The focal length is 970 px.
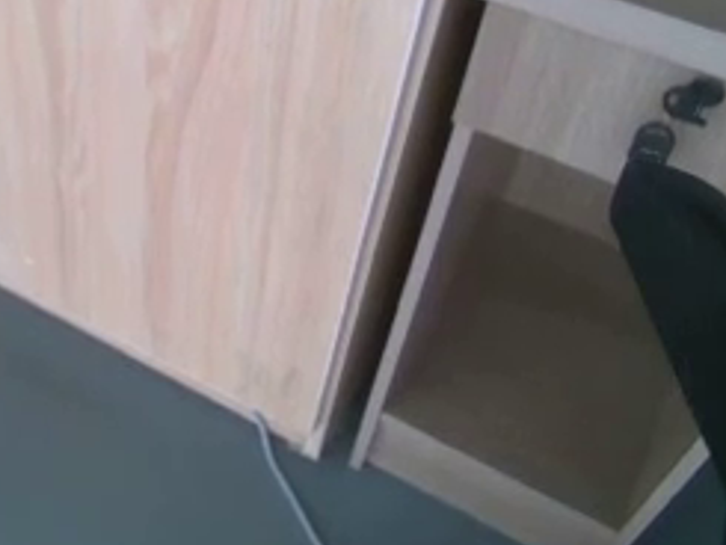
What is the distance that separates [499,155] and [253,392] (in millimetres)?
384

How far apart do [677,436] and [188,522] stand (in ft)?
1.647

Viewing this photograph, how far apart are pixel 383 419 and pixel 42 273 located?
1.361 ft

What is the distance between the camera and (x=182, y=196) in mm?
894

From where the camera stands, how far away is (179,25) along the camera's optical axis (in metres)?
0.755

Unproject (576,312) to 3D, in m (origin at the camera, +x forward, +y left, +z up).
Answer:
(1.205, -0.235, -0.046)

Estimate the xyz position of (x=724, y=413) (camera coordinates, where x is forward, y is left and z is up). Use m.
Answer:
(0.117, -0.038, -0.015)

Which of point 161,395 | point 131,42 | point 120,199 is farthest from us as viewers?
point 161,395

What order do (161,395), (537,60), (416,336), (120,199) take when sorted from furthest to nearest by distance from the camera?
(161,395) > (416,336) > (120,199) > (537,60)

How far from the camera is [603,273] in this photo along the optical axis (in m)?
1.241

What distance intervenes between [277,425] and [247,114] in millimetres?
430

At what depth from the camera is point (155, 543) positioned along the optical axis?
3.474ft

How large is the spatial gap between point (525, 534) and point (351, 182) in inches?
20.18

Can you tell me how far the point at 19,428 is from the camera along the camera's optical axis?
1103mm

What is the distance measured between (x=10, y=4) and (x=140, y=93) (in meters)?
0.140

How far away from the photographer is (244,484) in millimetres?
1122

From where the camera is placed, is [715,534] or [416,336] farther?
[715,534]

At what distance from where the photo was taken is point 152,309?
3.412 ft

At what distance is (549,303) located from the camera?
1207 mm

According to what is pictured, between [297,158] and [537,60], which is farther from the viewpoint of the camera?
[297,158]

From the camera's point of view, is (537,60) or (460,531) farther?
(460,531)

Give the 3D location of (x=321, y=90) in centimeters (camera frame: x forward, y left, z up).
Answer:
(75.5, 3.4, 13.9)

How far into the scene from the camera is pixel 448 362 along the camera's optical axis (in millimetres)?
1137
